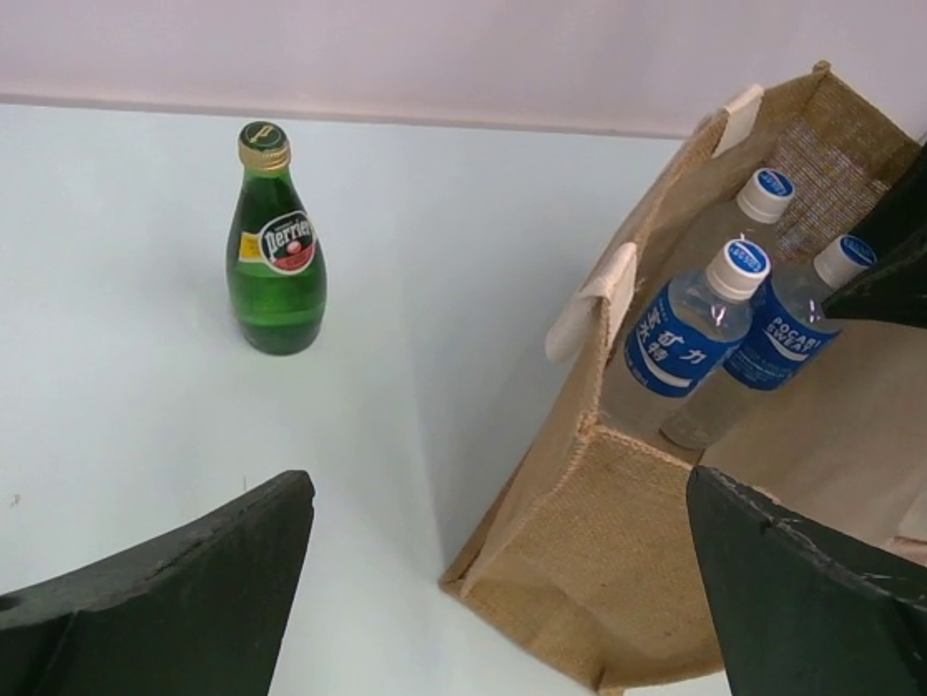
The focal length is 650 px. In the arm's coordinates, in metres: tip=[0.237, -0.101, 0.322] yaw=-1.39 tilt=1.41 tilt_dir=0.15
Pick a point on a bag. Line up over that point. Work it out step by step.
Bag: pixel (633, 567)
Going straight down, the gripper lands at: (396, 674)
Offset right in the picture ~ 0.095 m
Offset up in the picture ~ 0.026 m
Picture right, in the arm's axes = (cos(yaw), sin(yaw)) = (cos(-1.39), sin(-1.39)) = (0.180, -0.984)
Picture up, in the arm's axes = (-sin(yaw), cos(yaw)) = (0.984, 0.180)
Move = offset right * picture right + offset up * picture up = 0.095 * (0.180, -0.984) + 0.026 * (0.984, 0.180) = (0.043, -0.089) m
Target = tip + move = (0.237, -0.101) + (0.043, -0.089) = (0.280, -0.190) m
Length of the move = sqrt(0.043**2 + (-0.089)**2) = 0.099 m
Lined up before moving (within 0.02 m)? 0.099 >= 0.02, so no
